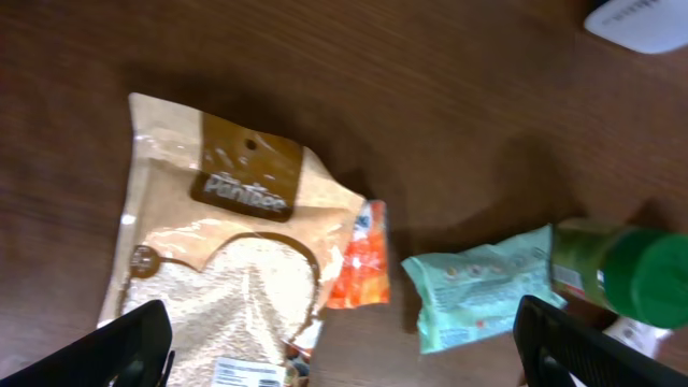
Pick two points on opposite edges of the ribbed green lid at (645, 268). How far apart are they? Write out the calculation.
Real size ≈ 6.3 cm
Edges: (645, 229), (645, 323)
Size in the image = 323 − 229 = 94 px
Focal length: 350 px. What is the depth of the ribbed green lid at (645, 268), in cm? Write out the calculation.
Distance from the camera = focal length × real size ÷ size in the image = 350 × 6.3 ÷ 94 = 23.5 cm
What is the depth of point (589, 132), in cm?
31.7
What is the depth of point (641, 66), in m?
0.324
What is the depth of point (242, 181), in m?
0.238
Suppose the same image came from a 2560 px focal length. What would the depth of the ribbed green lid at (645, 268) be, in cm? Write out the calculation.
Distance from the camera = focal length × real size ÷ size in the image = 2560 × 6.3 ÷ 94 = 171.6 cm
